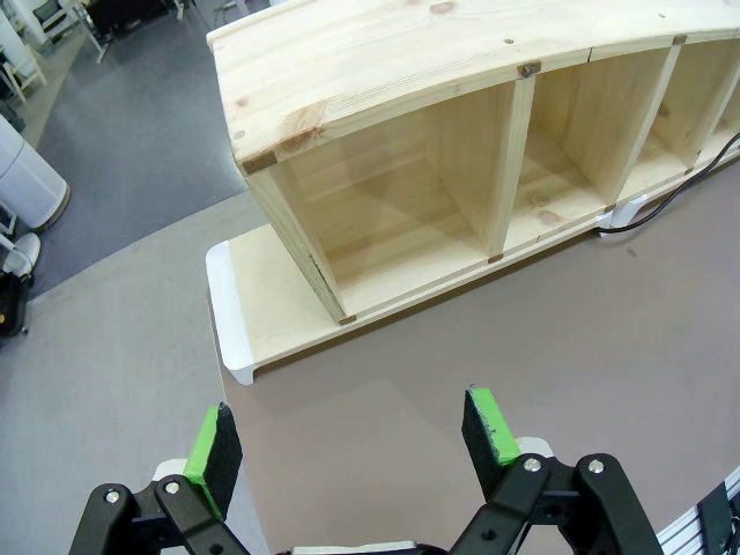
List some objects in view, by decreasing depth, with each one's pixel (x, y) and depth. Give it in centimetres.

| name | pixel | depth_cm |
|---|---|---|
| white trash can | [29, 185] | 149.8 |
| wooden cubby shelf | [397, 155] | 54.9 |
| wooden board | [266, 312] | 52.6 |
| wooden board | [475, 141] | 39.0 |
| wooden board | [274, 189] | 28.8 |
| wooden board | [295, 76] | 27.7 |

